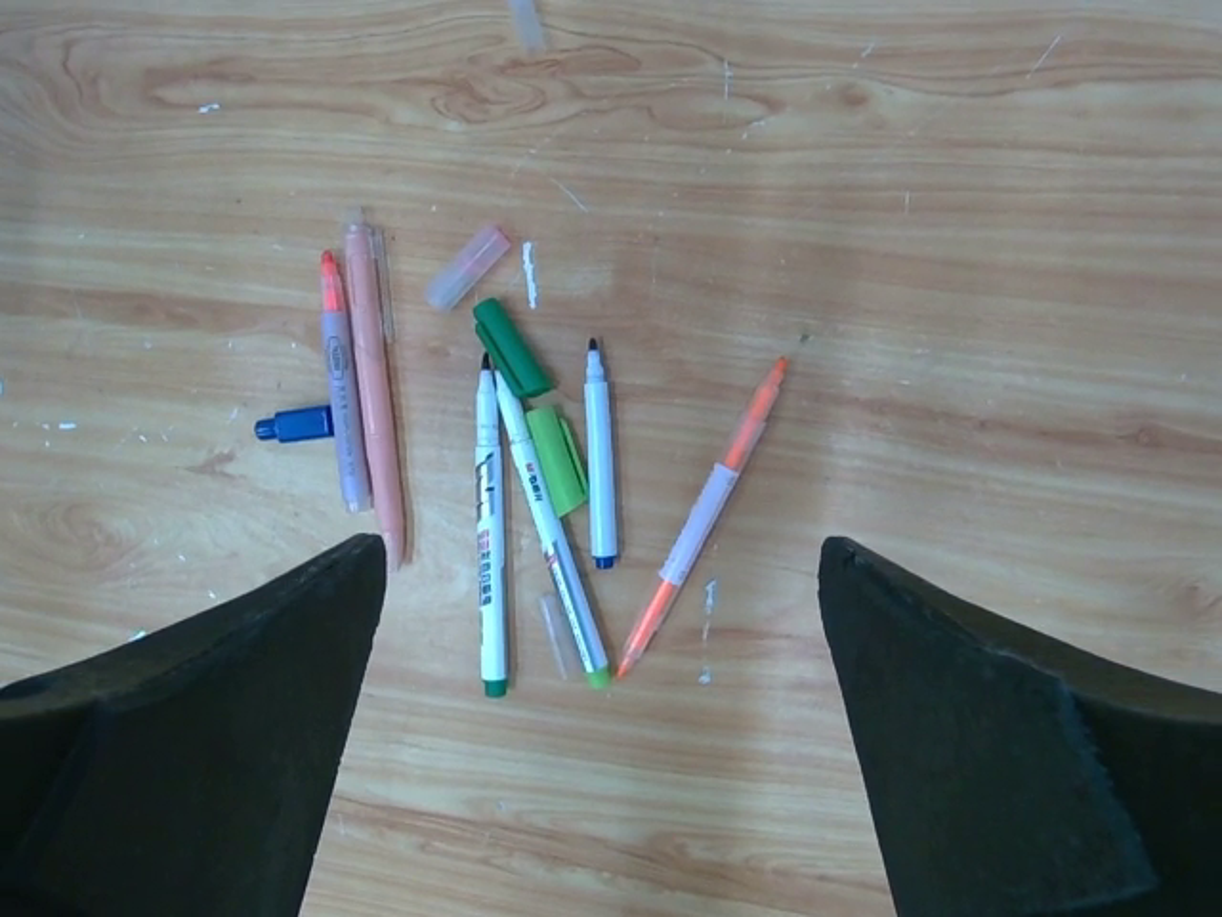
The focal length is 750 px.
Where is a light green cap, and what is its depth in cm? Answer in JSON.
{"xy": [558, 457], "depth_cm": 28.4}
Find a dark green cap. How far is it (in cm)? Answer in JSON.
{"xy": [510, 344], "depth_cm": 28.3}
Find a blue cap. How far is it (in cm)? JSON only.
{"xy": [296, 423], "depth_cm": 29.7}
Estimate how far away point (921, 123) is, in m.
0.265
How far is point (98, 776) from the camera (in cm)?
6.5
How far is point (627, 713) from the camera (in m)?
0.295
